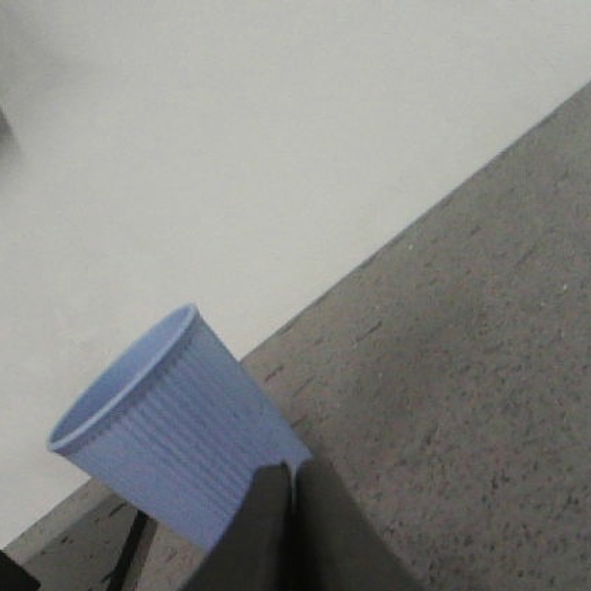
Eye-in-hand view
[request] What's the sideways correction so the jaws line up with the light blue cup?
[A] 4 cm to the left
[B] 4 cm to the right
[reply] [A] 4 cm to the left
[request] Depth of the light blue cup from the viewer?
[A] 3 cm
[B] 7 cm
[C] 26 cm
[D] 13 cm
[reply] [C] 26 cm
